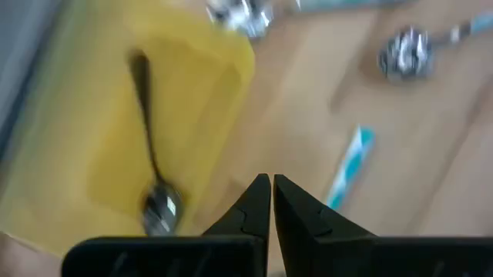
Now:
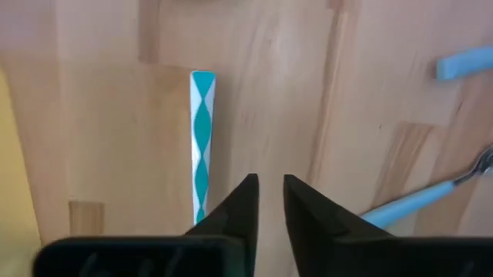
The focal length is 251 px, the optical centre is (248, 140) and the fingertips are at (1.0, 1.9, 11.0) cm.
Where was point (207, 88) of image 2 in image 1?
[367, 141]
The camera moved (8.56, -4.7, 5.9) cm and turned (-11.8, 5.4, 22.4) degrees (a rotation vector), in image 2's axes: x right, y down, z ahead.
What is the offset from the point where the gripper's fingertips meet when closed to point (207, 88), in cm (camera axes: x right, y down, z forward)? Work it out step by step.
In image 1: (367, 141)
Lens distortion: small
With the camera's turn undone = (367, 141) rotated by (11.8, -5.4, -22.4) degrees = (325, 49)
Parallax in x = 325 - 207 = 118 px
Pixels from centre = 325 - 248 = 77 px
Depth = (focal length * move right - pixels from centre * move ahead) / parallax = (251 * 8.56 - 77 * 5.9) / 118 = (2148.56 - 454.3) / 118 = 1694.26 / 118 = 14.4 cm
Right of the camera = (x - centre x) * depth / focal length = (207 - 248) * 14.4 / 251 = -2.4 cm
Down from the camera = (y - centre y) * depth / focal length = (88 - 140) * 14.4 / 251 = -3.0 cm
From the fingertips = (right, down, depth) - fingertips = (-2.4, -3.0, 14.4) - (1.0, 1.9, 11.0) = (-3.4, -4.9, 3.4) cm
Between the fingers? no
